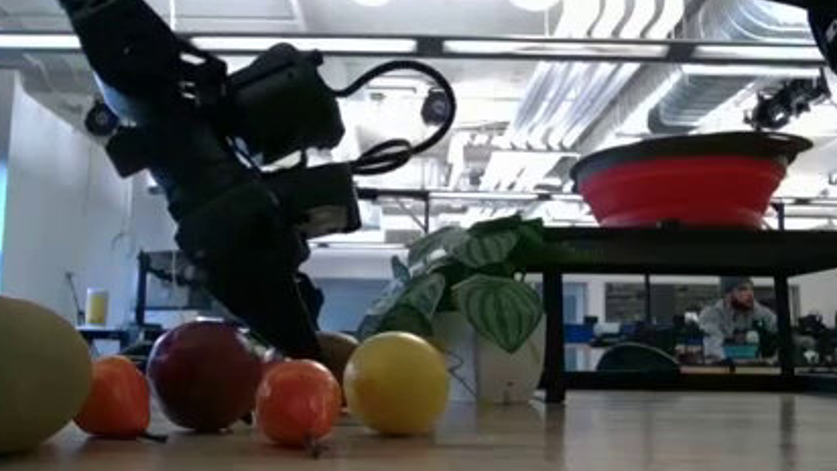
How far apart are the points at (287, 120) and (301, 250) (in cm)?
12.0
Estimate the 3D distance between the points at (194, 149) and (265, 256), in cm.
11.2
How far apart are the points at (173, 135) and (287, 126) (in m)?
0.07
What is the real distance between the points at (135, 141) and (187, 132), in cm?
3.8
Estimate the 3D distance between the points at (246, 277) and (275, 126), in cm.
12.9
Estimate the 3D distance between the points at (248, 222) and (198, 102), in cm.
16.9
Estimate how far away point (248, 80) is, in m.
0.46
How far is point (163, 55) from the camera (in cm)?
42.0
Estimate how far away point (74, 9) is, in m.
0.42
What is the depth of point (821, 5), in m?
0.40
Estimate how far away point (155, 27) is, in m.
0.42
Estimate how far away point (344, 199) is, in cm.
41.7
